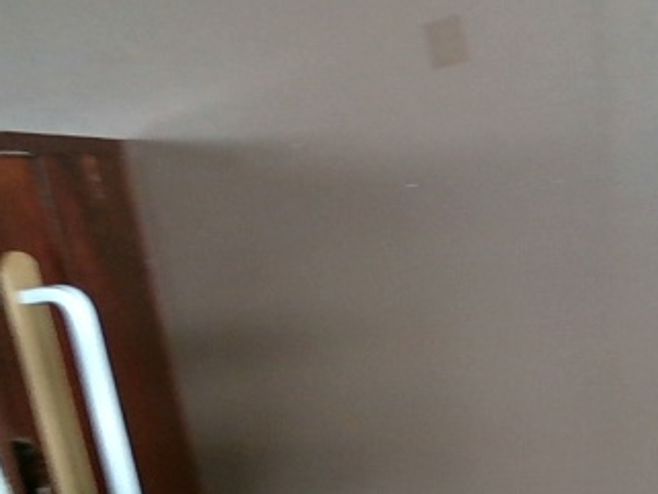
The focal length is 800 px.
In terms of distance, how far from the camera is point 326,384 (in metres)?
0.561

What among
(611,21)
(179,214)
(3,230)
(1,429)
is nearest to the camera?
(1,429)

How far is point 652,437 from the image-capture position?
52.0 centimetres

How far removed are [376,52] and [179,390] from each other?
275 mm

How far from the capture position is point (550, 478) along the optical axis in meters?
0.537

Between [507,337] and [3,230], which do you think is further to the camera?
[507,337]

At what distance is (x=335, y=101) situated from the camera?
1.761ft

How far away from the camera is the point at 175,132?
0.561m

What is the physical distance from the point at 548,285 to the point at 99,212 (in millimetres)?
295

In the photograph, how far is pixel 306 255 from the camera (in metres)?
0.553

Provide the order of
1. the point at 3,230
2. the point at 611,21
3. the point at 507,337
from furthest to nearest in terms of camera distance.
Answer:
the point at 507,337 > the point at 611,21 > the point at 3,230

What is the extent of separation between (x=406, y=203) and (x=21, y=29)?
28.8 centimetres

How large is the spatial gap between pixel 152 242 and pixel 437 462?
0.835 feet

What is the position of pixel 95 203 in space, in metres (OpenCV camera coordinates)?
(-0.146, -0.025, 0.519)

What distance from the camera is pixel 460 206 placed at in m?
0.528

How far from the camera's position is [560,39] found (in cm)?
50.4

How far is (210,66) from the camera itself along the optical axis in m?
0.551

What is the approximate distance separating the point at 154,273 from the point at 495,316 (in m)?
0.241

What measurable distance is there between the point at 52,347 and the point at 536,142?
0.317m

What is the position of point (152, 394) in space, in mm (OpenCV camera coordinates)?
(-119, 102, 545)

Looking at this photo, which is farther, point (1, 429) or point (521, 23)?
point (521, 23)

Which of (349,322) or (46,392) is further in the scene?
(349,322)

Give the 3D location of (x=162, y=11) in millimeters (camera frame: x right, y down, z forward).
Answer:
(-108, -153, 553)
